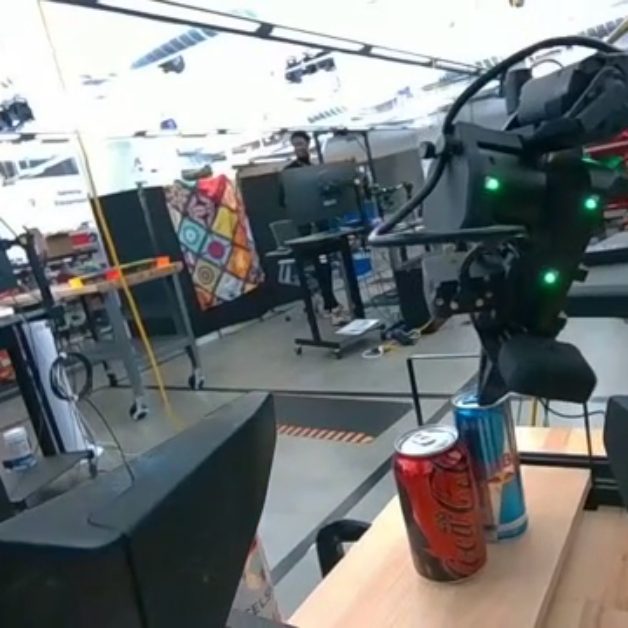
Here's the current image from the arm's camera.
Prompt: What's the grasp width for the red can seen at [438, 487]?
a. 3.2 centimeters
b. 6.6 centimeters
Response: b

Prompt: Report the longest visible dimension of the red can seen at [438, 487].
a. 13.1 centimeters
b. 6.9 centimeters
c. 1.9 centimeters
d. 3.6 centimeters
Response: a

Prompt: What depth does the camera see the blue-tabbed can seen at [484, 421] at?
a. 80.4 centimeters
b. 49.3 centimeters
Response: b

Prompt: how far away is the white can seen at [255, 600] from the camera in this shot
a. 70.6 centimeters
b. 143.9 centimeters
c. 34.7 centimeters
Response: c

